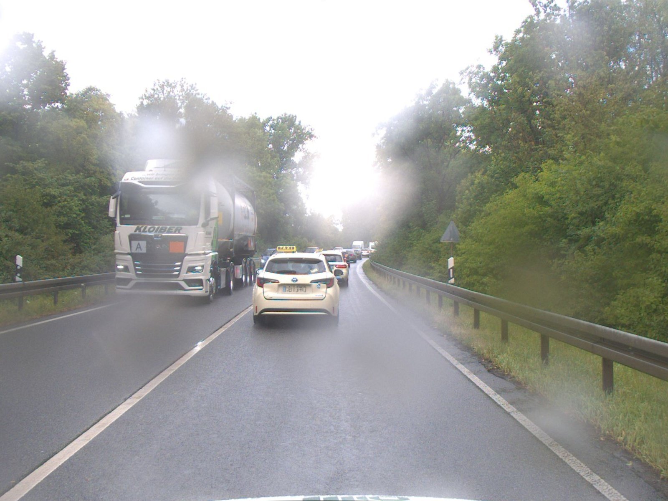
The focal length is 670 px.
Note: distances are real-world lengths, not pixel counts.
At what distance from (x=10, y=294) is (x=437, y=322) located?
363 inches

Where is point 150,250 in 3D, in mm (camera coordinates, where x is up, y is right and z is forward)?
(-9, -5084, 18572)

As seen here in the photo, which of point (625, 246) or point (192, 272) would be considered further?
point (192, 272)

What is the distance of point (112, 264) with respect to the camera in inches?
1012

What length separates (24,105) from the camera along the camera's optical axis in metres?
27.1

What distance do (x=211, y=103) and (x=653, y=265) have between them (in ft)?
152

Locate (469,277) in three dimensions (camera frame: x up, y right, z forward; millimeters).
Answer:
(-768, 4016, 20093)

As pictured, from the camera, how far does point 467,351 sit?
10.4 m

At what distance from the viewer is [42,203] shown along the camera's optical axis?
21.9m

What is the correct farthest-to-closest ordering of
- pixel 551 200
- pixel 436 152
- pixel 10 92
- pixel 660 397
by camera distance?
pixel 436 152
pixel 10 92
pixel 551 200
pixel 660 397

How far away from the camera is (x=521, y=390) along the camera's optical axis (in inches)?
300

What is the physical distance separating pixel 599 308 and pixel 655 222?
187 cm

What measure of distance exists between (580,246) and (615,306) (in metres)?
3.09

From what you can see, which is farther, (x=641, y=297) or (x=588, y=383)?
(x=641, y=297)

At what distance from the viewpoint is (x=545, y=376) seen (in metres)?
7.71

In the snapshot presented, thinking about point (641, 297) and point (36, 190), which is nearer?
point (641, 297)

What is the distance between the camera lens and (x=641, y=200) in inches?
510

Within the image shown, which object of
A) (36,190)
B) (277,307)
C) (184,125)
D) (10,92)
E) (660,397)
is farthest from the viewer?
(184,125)

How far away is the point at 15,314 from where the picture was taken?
48.0 ft

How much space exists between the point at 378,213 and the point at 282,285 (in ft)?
216

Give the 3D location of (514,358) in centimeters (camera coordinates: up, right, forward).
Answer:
(-136, 239, 900)

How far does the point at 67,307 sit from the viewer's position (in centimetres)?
1742

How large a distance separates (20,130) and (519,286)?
22161 millimetres
